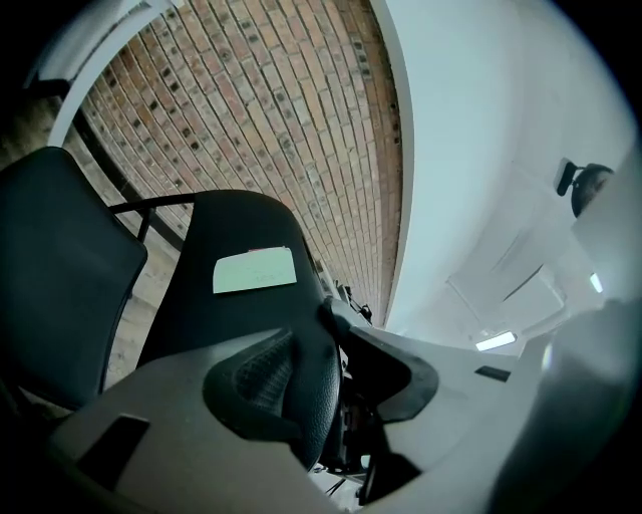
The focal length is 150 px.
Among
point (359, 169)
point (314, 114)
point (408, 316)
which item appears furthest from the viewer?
point (408, 316)

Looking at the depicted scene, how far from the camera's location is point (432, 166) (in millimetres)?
662

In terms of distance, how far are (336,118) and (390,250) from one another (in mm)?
1133

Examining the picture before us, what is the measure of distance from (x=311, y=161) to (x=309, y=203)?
219 mm

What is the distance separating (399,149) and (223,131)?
2.868 ft

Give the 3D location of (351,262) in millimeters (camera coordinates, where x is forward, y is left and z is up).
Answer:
(1272, -269, -62)

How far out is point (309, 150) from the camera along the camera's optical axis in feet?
1.980

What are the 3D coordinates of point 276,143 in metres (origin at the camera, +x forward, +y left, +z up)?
(0.544, 0.184, 0.474)

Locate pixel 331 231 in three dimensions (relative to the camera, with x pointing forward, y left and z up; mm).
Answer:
(974, -75, 155)

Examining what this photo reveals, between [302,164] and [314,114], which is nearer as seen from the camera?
[314,114]

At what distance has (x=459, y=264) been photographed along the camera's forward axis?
2.030 m

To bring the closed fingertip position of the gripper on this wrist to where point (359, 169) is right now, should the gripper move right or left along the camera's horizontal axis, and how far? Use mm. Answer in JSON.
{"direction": "right", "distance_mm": 202}

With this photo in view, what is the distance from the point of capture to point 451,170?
70.5 centimetres

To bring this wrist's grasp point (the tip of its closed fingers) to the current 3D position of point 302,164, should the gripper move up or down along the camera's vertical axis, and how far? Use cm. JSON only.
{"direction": "up", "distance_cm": 47.6}

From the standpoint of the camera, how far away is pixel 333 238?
3.349 feet

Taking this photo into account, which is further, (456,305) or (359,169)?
(456,305)

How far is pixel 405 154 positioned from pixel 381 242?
27.75 inches

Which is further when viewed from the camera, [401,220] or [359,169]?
[401,220]

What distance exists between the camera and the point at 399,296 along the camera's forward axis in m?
1.925

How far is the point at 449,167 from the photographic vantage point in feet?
2.255

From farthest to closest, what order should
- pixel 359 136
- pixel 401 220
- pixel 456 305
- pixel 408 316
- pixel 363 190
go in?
pixel 408 316
pixel 456 305
pixel 401 220
pixel 363 190
pixel 359 136

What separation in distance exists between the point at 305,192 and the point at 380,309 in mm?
2462

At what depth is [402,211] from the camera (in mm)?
960

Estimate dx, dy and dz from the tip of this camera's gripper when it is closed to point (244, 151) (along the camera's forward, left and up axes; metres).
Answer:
(0.414, 0.324, 0.489)

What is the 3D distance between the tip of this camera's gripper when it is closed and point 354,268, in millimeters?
1282

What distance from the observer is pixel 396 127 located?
23.86 inches

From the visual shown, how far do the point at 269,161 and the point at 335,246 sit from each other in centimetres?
69.2
